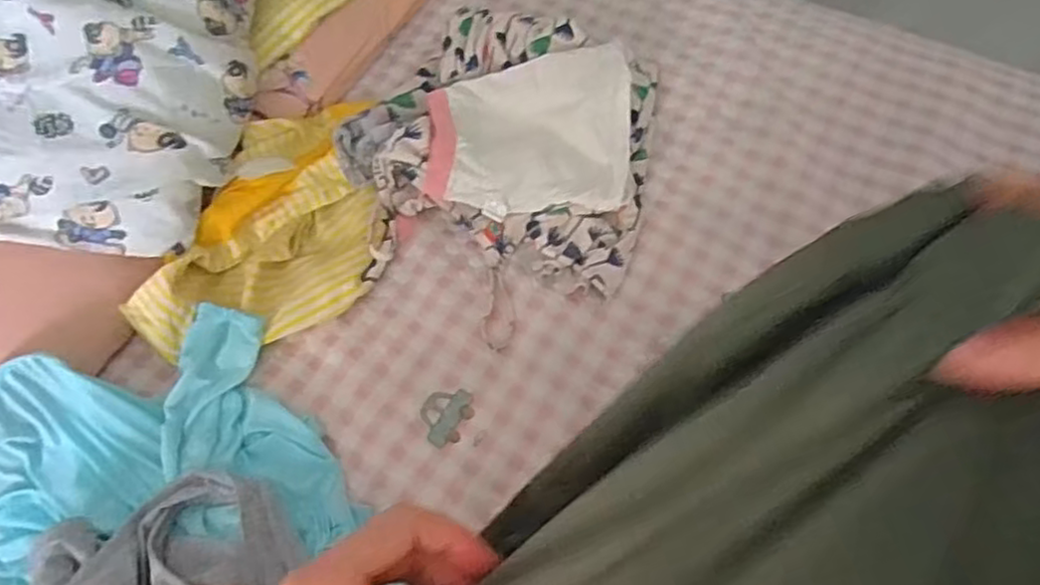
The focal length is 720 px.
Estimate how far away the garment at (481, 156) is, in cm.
66.2
